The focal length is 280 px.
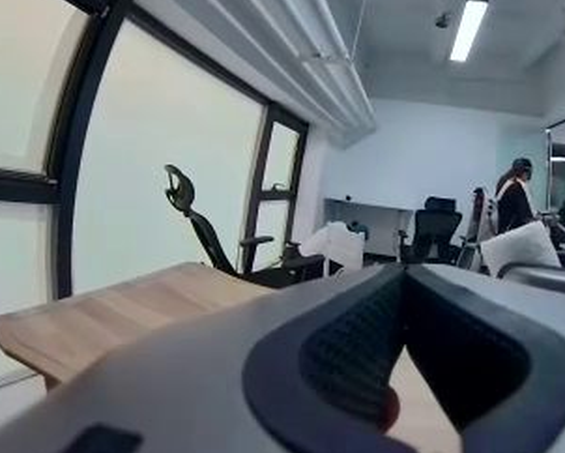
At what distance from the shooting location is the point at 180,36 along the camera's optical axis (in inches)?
57.45

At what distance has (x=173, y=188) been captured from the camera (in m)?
1.471

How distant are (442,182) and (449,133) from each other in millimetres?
765

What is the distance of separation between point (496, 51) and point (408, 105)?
1.697m

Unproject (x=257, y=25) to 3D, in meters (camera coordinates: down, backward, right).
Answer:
(-1.213, -1.546, -0.252)

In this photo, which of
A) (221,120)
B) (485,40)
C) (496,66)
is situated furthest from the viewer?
(496,66)

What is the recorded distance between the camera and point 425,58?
11.500 ft

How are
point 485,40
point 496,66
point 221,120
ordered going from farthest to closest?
1. point 496,66
2. point 485,40
3. point 221,120

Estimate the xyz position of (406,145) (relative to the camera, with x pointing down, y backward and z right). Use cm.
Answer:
(-113.8, -371.8, 176.5)

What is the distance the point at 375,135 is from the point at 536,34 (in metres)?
2.841

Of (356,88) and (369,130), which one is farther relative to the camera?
(369,130)

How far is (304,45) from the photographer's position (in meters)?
1.652

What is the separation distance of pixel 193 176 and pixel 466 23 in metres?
2.725

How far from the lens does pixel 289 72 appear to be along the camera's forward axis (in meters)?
2.143

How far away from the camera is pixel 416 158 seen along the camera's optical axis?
3672mm

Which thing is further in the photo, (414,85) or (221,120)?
(414,85)

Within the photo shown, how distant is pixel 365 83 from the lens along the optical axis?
3.956 m

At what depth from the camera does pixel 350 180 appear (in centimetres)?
407.1

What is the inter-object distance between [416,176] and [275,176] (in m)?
2.014

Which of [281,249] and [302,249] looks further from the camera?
[281,249]

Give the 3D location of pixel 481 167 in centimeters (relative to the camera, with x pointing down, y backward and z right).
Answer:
(-70.1, -328.2, 278.2)

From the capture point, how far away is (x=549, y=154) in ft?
9.066

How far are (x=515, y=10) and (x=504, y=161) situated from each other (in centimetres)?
221.1
